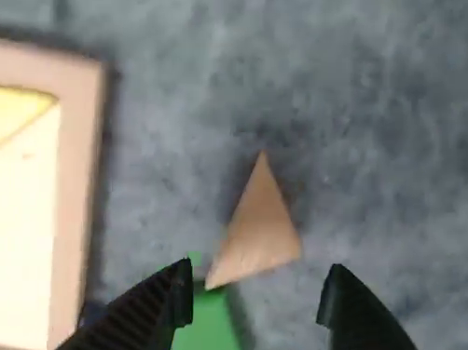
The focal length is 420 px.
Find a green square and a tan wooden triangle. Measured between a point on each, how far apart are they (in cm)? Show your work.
Green square: at (210, 335), depth ≈ 14.8 cm
Tan wooden triangle: at (257, 230), depth ≈ 13.0 cm
Gap across the image ≈ 4.1 cm
Depth gap = 14.8 − 13.0 = 1.8 cm
Distance = √(gap across the image² + depth gap²) = √(4.1² + 1.8²) = 4.5 cm
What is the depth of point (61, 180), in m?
0.122
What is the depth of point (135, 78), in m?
0.119
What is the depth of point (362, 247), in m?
0.138
